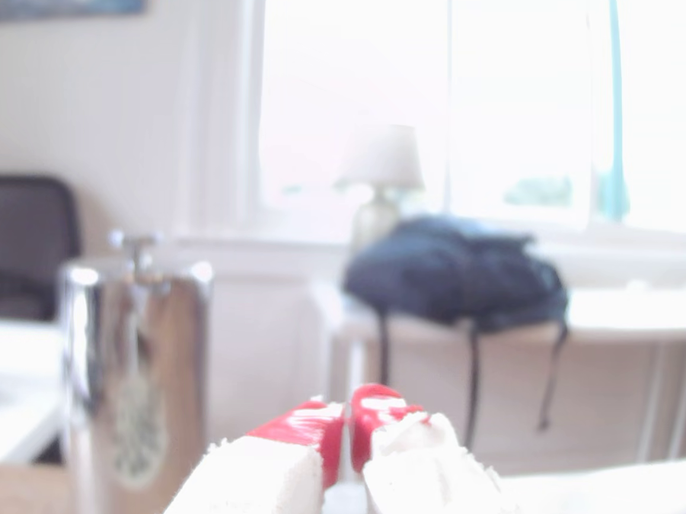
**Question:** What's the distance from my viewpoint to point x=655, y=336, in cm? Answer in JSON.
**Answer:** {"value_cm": 135}

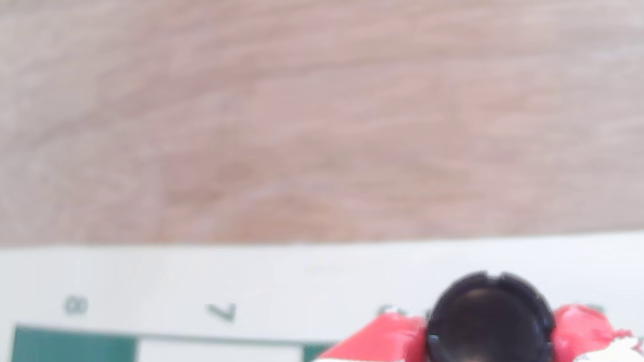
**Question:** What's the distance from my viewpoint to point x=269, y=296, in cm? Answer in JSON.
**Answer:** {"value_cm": 18}

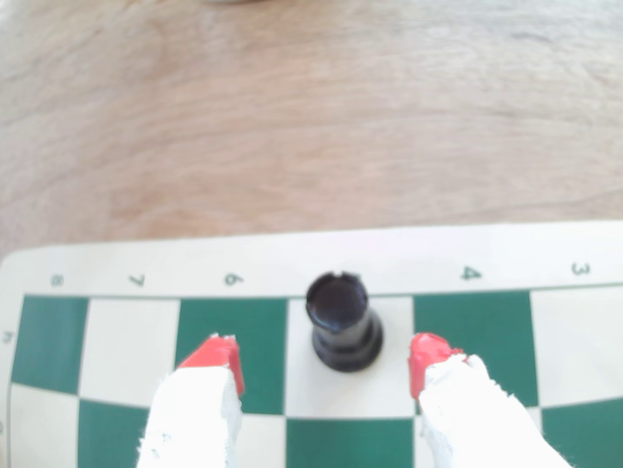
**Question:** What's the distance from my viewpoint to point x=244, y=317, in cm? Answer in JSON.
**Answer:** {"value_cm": 17}

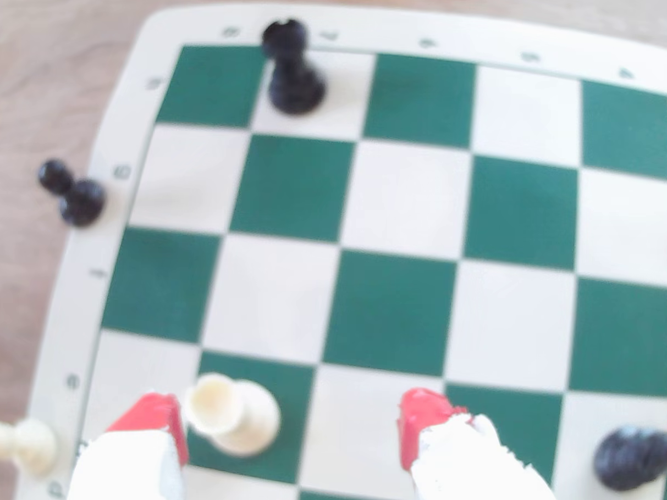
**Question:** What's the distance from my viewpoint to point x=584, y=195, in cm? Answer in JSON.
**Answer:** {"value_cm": 21}

